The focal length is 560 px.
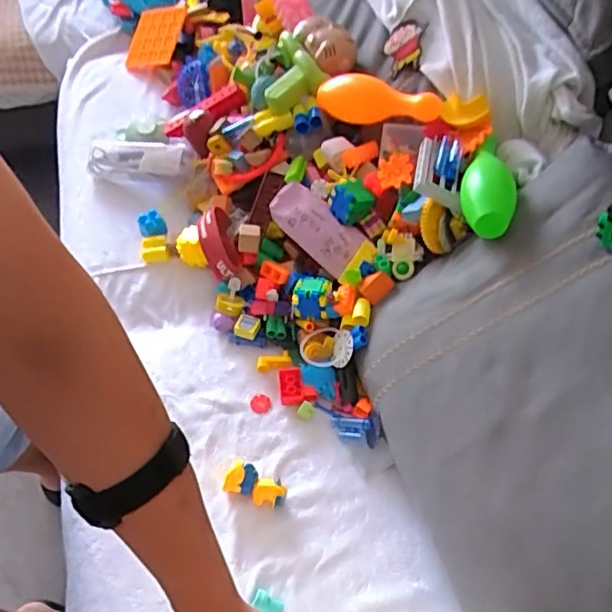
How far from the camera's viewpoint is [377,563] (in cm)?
65.7

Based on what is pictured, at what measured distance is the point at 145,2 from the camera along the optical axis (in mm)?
1293

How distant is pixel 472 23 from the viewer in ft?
2.861

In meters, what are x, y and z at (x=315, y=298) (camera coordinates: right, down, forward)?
(0.013, -0.008, 0.799)

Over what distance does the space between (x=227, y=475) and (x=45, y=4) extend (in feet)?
3.959

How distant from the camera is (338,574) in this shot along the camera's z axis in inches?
25.40

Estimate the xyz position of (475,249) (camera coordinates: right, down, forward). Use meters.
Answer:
(0.216, -0.070, 0.725)

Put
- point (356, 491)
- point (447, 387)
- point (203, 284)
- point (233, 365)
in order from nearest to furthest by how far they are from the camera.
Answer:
point (447, 387), point (356, 491), point (233, 365), point (203, 284)

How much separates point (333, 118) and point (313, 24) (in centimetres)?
18.1

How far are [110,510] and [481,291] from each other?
492 millimetres

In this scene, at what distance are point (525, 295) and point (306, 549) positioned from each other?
1.301 feet

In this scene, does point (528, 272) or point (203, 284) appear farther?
point (203, 284)

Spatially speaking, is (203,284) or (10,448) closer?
(10,448)

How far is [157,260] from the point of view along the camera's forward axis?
36.26 inches

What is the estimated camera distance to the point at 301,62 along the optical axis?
926 millimetres

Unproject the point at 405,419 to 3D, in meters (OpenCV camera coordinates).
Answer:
(0.120, 0.138, 0.670)

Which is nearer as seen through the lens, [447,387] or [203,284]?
[447,387]

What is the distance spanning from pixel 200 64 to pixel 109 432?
97.5 centimetres

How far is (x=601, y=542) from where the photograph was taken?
1.617ft

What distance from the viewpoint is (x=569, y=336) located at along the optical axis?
0.587 m

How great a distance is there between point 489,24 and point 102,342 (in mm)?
785

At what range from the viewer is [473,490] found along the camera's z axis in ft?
1.867

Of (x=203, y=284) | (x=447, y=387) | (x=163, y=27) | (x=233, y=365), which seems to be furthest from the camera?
(x=163, y=27)
